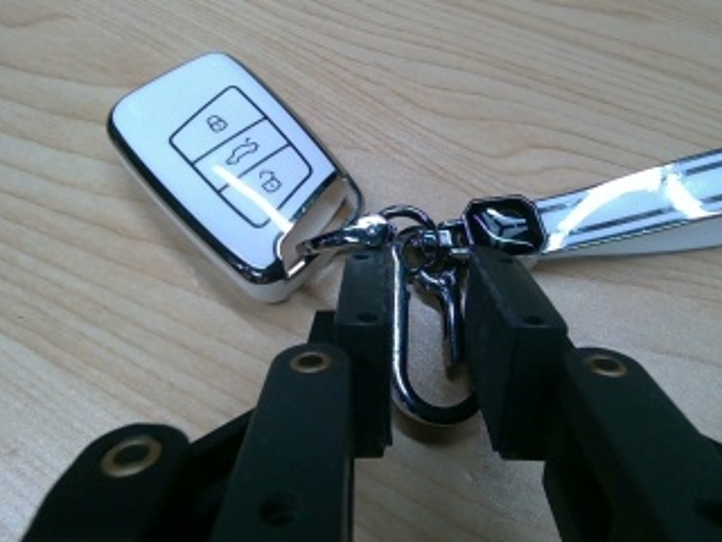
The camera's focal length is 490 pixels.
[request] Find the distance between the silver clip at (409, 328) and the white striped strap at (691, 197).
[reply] roughly 6.9 cm
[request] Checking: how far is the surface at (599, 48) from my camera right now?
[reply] roughly 15.0 cm
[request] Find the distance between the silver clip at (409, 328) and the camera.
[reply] roughly 9.8 cm
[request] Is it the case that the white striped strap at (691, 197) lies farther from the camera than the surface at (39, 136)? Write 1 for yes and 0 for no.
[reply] 0
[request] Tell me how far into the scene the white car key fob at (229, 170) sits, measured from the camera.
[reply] roughly 11.4 cm
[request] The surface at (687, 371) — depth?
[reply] roughly 10.6 cm
